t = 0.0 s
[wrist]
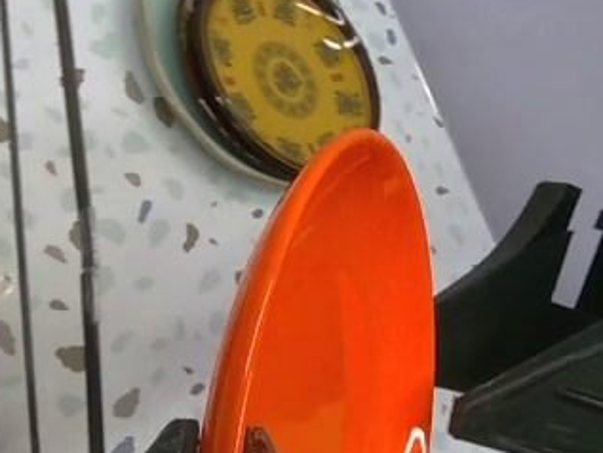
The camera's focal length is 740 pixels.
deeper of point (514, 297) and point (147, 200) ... Point (147, 200).
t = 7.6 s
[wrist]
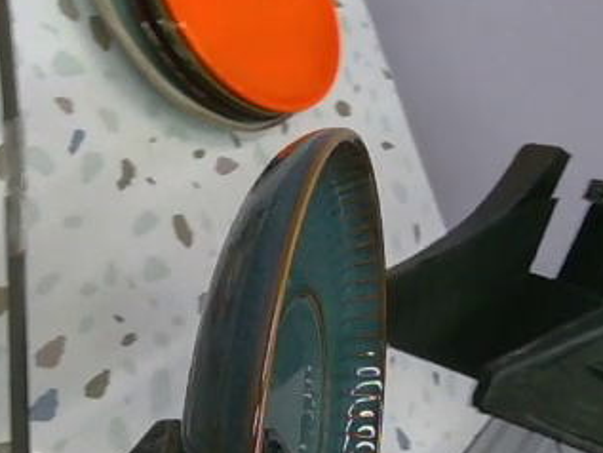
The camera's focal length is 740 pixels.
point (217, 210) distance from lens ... 46.4 cm.
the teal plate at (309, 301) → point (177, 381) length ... 23.5 cm.
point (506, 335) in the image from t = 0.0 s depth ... 31.7 cm.
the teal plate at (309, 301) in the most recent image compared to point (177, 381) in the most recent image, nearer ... The teal plate at (309, 301) in the most recent image.
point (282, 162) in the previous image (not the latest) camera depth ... 47.2 cm.
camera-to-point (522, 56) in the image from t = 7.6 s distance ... 64.9 cm.
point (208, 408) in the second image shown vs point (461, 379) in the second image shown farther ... Point (461, 379) in the second image shown.
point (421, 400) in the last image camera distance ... 58.7 cm.
